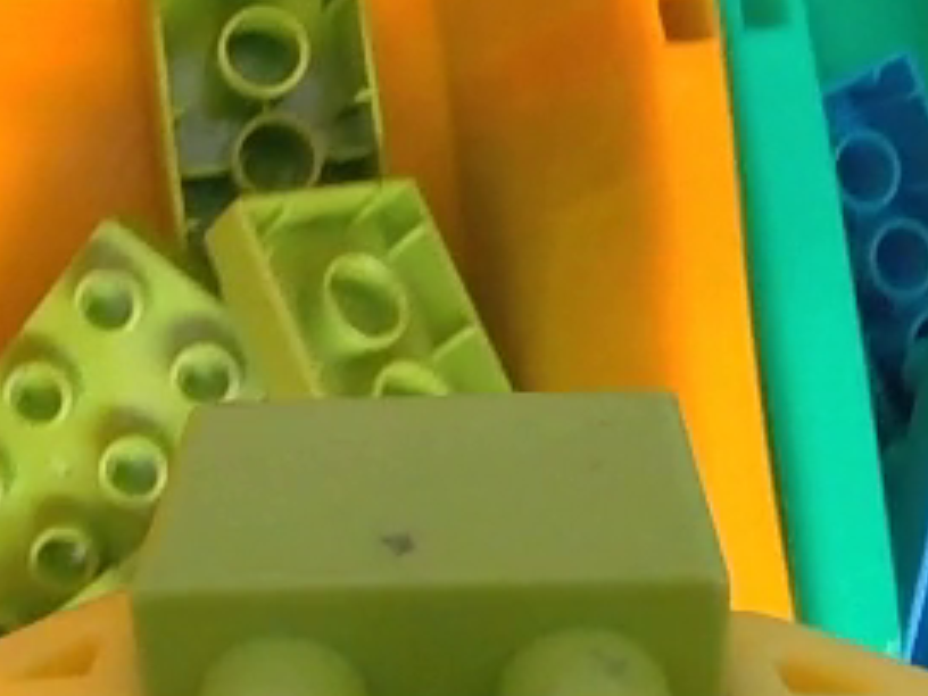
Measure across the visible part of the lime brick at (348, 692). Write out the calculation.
Actual span ≈ 3.1 cm
Endpoints: (141, 692), (725, 692)
Span in the image = 725 − 141 = 584 px
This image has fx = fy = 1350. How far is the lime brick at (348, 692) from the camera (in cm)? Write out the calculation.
Depth = focal length × actual span ÷ span in the image = 1350 × 3.1 ÷ 584 = 7.2 cm
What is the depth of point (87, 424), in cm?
18.1
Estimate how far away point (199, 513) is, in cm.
7.7
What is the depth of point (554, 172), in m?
0.185
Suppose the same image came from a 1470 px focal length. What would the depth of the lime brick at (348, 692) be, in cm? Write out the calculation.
Depth = focal length × actual span ÷ span in the image = 1470 × 3.1 ÷ 584 = 7.8 cm
